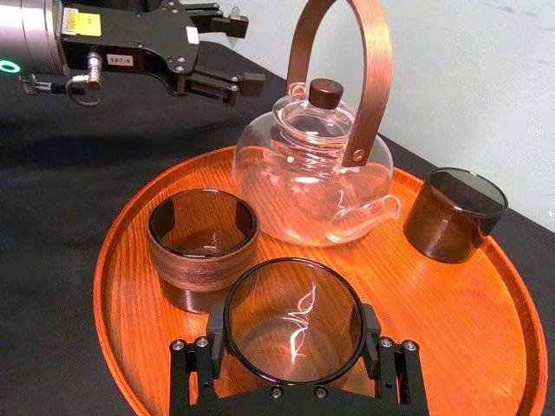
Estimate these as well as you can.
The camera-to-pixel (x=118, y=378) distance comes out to 7 inches.
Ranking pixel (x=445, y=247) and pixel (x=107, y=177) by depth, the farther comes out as pixel (x=107, y=177).
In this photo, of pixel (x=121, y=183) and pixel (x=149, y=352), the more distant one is pixel (x=121, y=183).
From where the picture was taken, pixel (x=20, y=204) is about 12 inches away.
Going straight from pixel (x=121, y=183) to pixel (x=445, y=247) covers 12 inches.
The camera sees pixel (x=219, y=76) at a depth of 11 inches.
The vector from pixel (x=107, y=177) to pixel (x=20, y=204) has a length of 3 inches.
